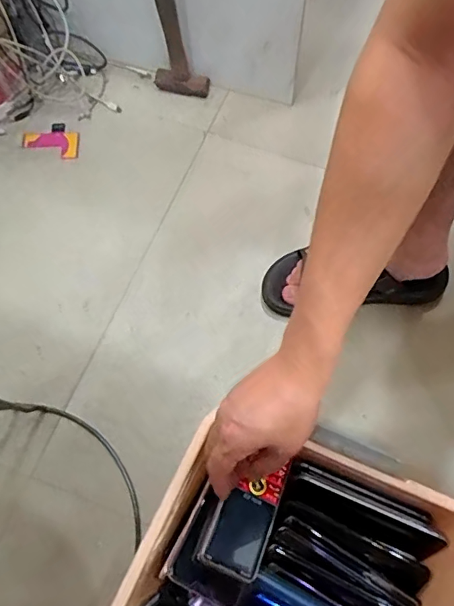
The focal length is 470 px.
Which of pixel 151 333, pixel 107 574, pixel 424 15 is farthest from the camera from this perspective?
pixel 151 333

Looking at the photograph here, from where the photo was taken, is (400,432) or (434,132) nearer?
(434,132)

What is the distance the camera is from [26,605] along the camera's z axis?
0.548 meters

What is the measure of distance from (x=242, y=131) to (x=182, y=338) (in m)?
0.381

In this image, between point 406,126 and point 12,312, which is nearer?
point 406,126

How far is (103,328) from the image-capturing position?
69.8cm

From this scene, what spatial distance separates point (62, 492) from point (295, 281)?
0.418m

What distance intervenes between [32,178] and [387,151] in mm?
655

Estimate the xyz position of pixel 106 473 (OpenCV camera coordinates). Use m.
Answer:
(-0.154, 0.222, 0.616)

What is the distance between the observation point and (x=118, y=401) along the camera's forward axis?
658mm

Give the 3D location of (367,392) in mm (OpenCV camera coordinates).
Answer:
(196, 125, 642)

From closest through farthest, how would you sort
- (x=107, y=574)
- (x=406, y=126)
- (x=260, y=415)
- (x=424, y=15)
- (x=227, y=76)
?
(x=424, y=15) → (x=406, y=126) → (x=260, y=415) → (x=107, y=574) → (x=227, y=76)

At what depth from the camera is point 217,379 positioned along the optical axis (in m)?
0.668

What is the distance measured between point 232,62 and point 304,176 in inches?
8.25

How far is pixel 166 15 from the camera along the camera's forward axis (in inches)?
28.70

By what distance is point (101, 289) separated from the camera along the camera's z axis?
0.721m

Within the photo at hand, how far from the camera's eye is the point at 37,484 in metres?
0.613

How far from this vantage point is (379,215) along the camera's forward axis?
1.079ft

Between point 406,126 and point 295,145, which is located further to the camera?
point 295,145

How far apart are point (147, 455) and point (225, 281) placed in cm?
27.4

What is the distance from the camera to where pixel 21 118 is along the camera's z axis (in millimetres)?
846

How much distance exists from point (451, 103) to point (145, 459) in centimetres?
52.9

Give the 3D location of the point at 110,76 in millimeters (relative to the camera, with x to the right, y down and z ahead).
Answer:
(-205, -399, 876)
